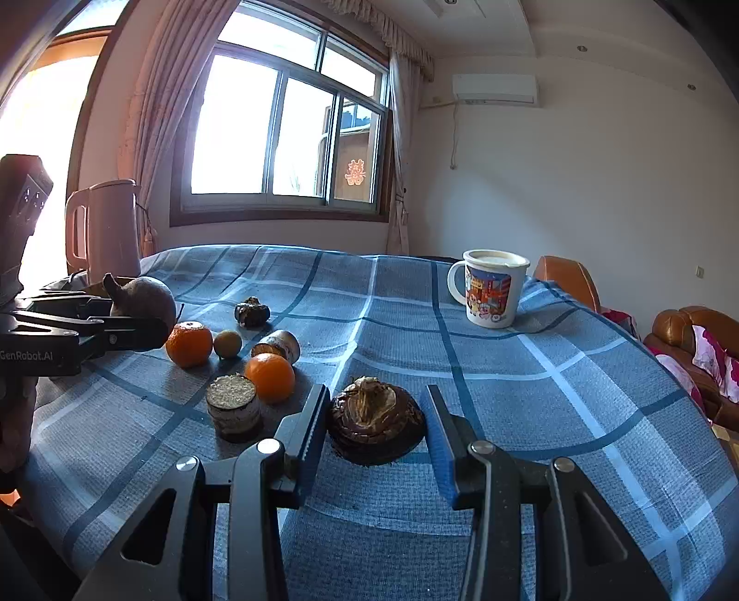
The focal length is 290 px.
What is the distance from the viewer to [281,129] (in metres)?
1.412

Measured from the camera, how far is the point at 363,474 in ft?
0.452

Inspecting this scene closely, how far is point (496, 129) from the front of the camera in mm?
1910

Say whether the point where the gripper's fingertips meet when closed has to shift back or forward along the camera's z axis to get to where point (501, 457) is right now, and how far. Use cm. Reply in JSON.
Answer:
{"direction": "back", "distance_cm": 6.2}

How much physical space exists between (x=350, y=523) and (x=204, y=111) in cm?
169.6

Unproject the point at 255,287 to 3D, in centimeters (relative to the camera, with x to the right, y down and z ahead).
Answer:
(-19.0, -5.0, 43.2)

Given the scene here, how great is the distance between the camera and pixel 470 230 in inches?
92.09

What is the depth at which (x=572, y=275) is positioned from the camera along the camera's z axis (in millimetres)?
1077

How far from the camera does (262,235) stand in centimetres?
148.3

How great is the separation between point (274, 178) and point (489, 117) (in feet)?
6.370

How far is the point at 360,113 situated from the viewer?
191.5 centimetres

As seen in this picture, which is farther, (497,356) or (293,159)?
(293,159)

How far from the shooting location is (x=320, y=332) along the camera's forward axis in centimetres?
31.5

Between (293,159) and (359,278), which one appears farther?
(293,159)

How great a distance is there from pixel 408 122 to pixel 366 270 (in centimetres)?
226.3

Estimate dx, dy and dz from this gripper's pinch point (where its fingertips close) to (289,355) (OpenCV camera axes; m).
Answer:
(-0.068, -0.007, 0.090)

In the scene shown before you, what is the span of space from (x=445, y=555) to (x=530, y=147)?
2650 millimetres

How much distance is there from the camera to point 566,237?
1.856m

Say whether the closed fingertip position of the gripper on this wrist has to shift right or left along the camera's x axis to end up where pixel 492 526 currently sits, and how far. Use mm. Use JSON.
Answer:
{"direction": "right", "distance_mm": 25}

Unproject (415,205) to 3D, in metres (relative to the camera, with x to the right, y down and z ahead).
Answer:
(0.417, -1.091, 2.561)

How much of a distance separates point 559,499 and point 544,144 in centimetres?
263.8

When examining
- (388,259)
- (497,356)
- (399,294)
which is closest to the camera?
(497,356)

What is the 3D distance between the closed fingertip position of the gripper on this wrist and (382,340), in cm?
17.6

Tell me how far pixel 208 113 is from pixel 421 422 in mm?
1682

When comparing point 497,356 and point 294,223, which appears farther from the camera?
point 294,223

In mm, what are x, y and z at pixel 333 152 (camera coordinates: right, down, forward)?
(-278, -1187, 1769)

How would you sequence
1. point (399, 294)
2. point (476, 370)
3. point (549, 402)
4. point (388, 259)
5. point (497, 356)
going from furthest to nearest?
1. point (388, 259)
2. point (399, 294)
3. point (497, 356)
4. point (476, 370)
5. point (549, 402)
